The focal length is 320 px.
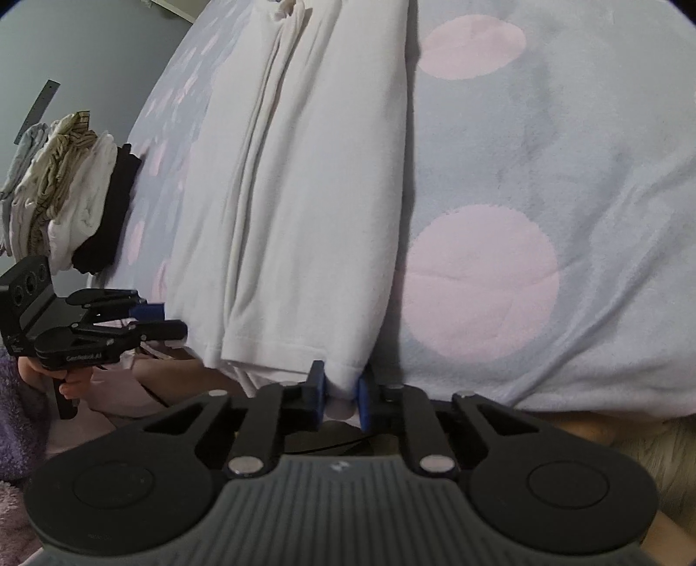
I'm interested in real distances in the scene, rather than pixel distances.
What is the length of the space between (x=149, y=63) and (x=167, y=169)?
6.391ft

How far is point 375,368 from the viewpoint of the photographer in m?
0.14

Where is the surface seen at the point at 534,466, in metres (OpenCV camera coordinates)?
(0.040, 0.036, 0.052)

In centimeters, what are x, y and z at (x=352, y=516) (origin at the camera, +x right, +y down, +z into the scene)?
(0.2, 3.7, 4.5)

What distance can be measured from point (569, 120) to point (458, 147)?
2.45 inches

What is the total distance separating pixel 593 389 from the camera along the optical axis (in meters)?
0.10

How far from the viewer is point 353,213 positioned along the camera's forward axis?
158mm

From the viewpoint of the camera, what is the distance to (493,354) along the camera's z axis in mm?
126

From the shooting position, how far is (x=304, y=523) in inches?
1.72

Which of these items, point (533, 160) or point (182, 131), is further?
point (182, 131)

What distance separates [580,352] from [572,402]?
21mm

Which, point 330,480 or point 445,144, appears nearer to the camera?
point 330,480

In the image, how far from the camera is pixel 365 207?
0.502ft

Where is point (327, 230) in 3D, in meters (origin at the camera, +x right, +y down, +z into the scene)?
(-0.008, -0.032, 0.166)

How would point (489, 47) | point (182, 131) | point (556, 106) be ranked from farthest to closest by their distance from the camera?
point (182, 131), point (489, 47), point (556, 106)

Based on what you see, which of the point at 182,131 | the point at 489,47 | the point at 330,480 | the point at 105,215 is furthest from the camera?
the point at 105,215

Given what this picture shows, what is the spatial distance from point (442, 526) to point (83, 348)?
0.28 metres

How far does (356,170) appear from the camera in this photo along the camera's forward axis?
0.528ft

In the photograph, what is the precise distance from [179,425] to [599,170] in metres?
0.18

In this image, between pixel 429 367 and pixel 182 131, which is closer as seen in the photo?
pixel 429 367

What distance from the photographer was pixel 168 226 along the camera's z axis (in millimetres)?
347

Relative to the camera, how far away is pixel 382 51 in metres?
0.17

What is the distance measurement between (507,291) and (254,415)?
0.11 metres
